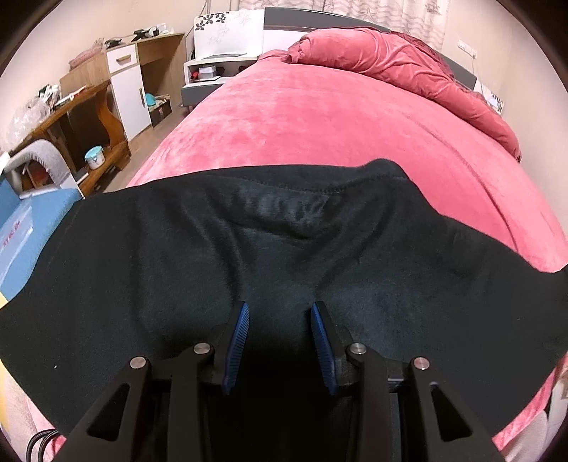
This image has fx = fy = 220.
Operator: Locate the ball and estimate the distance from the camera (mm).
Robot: I can't spot any ball.
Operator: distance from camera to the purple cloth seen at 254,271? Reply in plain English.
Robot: This image doesn't seem to have a purple cloth in it.
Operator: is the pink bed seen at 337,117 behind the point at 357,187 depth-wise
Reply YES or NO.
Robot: YES.
